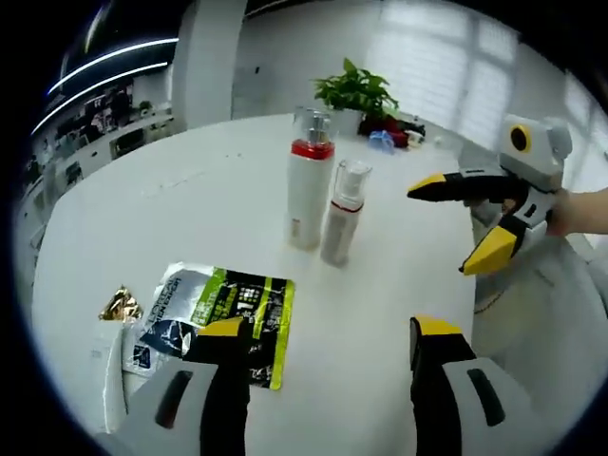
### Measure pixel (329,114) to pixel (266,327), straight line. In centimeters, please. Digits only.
21.0

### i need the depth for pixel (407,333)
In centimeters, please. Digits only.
18.2

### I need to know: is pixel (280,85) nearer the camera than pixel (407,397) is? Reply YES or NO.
NO

